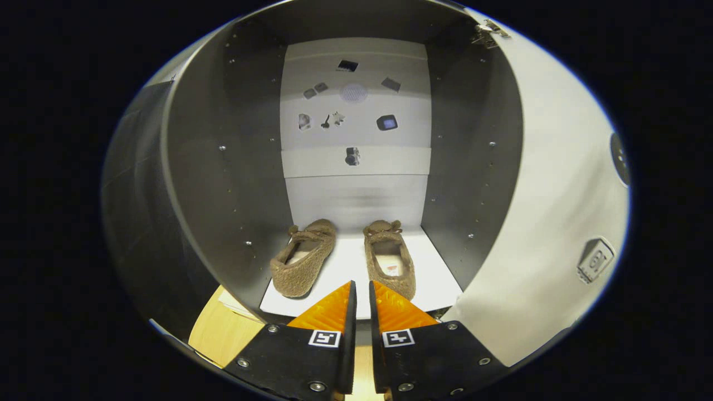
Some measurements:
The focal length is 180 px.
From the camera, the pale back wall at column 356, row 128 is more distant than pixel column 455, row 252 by 7.6 cm.
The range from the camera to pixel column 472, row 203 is 24.0 cm.
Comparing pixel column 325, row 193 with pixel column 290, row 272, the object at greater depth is pixel column 325, row 193.
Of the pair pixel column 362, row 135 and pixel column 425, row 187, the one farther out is pixel column 425, row 187.
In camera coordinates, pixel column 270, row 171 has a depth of 31.9 cm.
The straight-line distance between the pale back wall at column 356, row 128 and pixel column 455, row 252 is 35.1 cm.
